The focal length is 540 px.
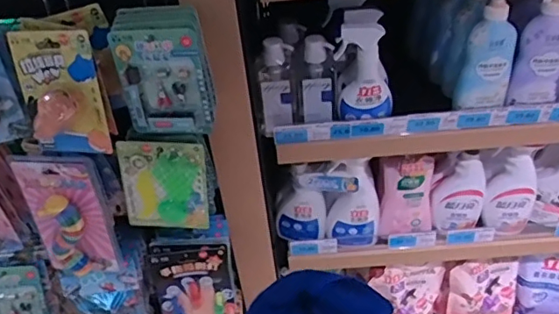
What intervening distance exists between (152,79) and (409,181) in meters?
0.591

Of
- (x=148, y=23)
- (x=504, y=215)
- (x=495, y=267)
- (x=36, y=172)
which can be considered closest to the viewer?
(x=148, y=23)

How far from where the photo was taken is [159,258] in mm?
881

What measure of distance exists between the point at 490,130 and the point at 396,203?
0.243 meters

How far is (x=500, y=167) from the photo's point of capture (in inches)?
43.37

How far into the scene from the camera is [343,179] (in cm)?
104.7

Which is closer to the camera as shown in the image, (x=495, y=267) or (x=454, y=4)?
(x=454, y=4)

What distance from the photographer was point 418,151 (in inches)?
39.62

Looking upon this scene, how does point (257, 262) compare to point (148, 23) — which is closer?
point (148, 23)

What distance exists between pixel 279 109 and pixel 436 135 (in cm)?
28.6

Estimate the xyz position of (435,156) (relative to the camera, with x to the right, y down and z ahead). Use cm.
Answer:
(30.6, -0.1, 105.6)

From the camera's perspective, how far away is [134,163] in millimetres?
784

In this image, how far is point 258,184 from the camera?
2.993 feet

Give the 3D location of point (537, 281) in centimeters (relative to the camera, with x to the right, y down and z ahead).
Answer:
(64.3, 31.1, 134.3)

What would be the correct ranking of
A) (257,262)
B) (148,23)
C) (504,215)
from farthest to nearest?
(504,215) > (257,262) > (148,23)

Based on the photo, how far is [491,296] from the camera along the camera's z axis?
1312mm

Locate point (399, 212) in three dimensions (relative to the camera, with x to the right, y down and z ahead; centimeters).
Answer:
(24.8, 11.5, 111.7)

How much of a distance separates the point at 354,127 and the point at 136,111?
393 millimetres

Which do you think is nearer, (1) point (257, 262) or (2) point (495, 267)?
(1) point (257, 262)

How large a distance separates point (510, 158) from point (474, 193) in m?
0.099

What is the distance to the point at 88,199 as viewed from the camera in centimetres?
77.4

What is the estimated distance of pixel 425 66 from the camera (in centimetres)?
109.9

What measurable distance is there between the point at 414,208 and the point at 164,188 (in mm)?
550
